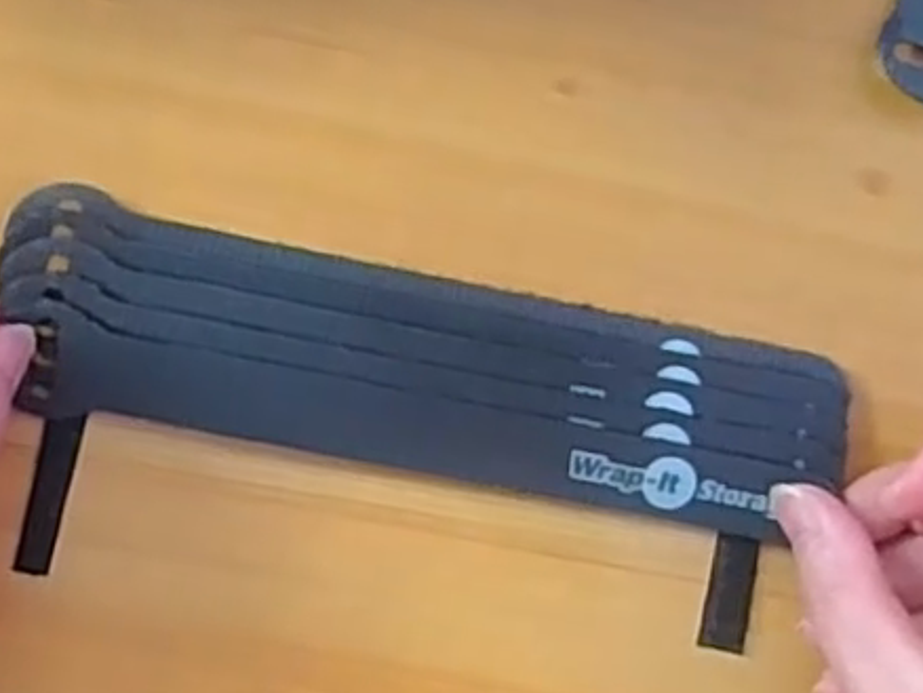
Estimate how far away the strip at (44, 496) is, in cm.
28.3
